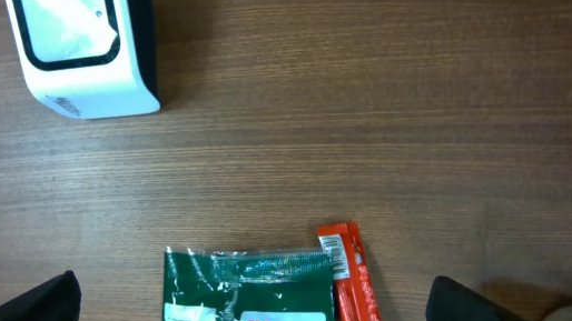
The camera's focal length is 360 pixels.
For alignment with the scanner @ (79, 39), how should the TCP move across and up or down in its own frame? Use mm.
122 left and 45 up
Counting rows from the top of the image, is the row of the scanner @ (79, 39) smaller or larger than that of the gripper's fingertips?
smaller
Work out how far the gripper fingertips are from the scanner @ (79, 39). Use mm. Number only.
228
